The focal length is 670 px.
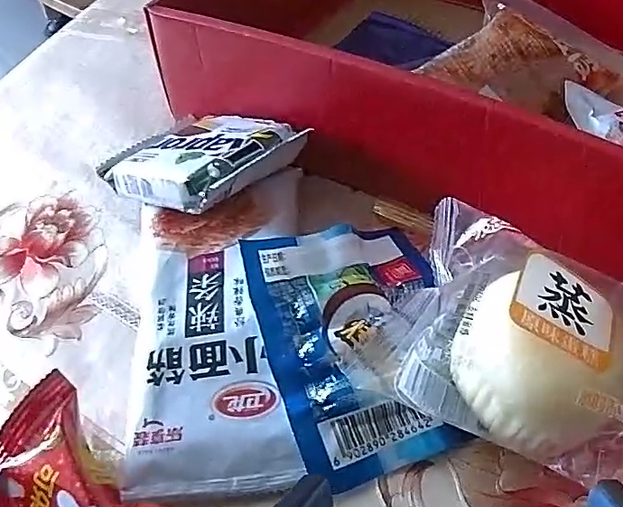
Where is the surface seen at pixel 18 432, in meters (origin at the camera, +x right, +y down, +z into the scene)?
(-0.106, 0.058, 0.215)

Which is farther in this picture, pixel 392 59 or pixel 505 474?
pixel 392 59

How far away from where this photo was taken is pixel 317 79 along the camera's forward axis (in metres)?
0.26

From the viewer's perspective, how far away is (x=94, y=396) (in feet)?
0.81

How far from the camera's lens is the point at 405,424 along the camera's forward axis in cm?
21.4

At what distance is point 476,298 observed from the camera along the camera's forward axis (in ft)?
0.67

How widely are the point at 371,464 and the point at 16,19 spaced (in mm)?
1128

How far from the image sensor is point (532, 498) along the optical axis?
0.20 m

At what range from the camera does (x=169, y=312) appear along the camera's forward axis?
0.792ft

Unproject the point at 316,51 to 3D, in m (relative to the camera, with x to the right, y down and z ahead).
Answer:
(0.000, -0.077, 0.251)

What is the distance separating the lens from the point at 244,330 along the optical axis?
233mm

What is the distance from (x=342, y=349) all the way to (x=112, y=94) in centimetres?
22.5

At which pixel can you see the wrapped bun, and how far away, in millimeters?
(542, 360), 184 millimeters

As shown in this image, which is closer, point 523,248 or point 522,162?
point 523,248

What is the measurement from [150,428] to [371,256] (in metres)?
0.10

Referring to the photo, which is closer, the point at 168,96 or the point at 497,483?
the point at 497,483

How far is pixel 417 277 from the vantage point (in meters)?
0.24

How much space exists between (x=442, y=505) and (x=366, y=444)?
32 millimetres
